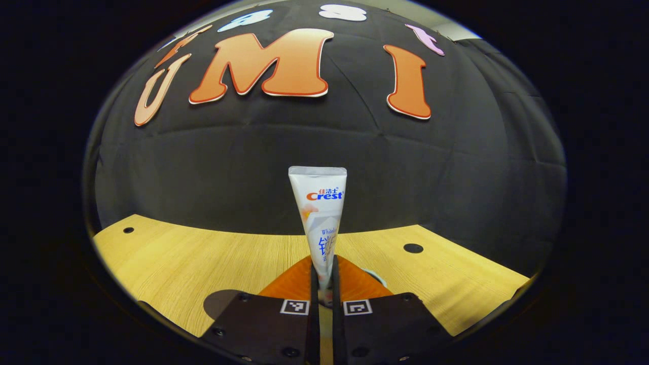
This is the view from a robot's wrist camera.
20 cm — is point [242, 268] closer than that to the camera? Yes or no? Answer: No
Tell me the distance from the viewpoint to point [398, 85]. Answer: 36.0 cm
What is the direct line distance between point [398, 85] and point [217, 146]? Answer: 54.4 cm
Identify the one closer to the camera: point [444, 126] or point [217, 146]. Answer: Point [217, 146]
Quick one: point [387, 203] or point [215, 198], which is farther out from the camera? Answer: Point [387, 203]
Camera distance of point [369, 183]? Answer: 43.8 cm
